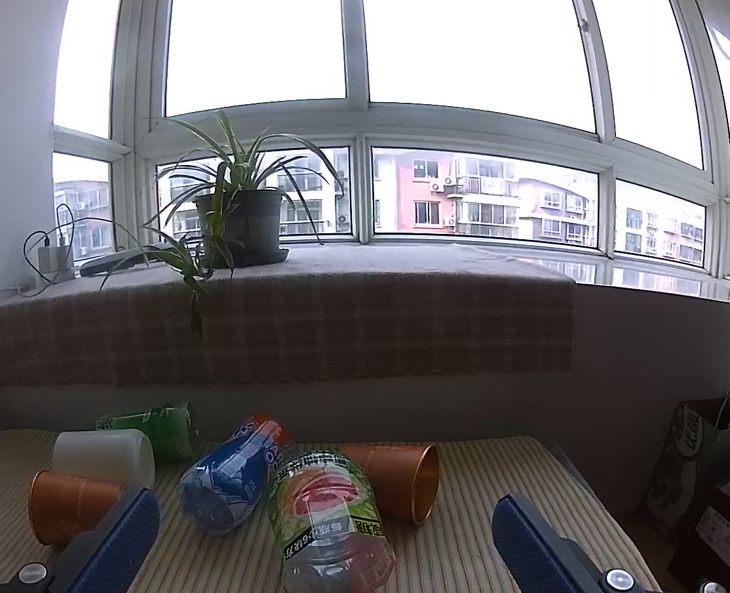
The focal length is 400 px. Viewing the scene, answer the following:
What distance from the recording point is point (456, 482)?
0.39 metres

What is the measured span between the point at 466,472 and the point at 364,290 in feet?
0.80

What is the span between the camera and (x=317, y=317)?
490 mm

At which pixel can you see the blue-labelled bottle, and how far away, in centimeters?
(231, 481), 29.4 centimeters

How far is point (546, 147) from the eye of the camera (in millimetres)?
1326

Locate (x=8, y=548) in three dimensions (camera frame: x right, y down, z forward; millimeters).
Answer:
(-331, 218, 206)

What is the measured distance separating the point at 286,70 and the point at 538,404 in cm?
121.6

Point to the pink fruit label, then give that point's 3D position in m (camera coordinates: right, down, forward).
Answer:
(329, 523), at (-0.020, 0.142, 0.224)

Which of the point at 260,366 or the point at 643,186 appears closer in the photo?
the point at 260,366

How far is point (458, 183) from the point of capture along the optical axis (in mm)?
1348

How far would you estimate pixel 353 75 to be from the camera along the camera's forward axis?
119.7 centimetres

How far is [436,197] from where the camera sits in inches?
52.99

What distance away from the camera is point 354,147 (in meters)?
1.24

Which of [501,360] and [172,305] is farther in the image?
[501,360]

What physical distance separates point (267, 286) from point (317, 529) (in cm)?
31.5

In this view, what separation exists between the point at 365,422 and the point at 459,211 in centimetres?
102.3

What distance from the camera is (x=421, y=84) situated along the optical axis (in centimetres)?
125.8

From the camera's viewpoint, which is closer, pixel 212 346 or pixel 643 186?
pixel 212 346

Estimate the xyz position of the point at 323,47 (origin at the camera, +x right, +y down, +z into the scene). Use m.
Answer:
(-0.112, -0.853, 1.175)
